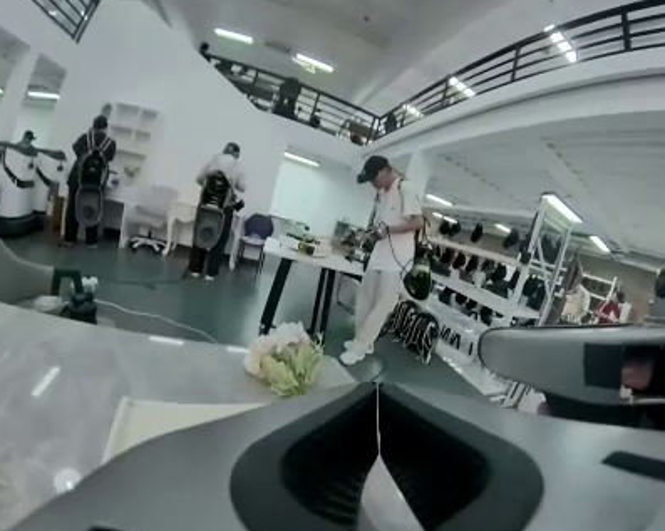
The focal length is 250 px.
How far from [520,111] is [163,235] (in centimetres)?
466.5

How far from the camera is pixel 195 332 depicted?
6.044 feet

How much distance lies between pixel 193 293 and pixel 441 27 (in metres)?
5.984

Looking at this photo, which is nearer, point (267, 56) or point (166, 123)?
point (166, 123)

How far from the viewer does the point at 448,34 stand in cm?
330.3

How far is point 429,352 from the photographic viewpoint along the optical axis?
7.531ft

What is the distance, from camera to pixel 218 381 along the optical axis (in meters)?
0.416

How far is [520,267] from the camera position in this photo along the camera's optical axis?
162.4 cm

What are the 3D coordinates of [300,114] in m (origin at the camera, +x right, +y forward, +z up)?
(-0.842, 5.509, 3.568)

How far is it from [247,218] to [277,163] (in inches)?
39.08

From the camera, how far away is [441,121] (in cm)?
281.2

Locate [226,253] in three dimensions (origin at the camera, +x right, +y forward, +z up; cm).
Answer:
(-160.4, 377.9, 17.2)

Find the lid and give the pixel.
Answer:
(180,424)

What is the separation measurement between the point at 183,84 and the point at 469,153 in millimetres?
4341

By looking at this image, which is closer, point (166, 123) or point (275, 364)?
point (275, 364)

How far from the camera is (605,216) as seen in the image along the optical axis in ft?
9.059

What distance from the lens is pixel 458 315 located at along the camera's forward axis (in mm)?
2702

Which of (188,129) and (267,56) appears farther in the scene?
(267,56)
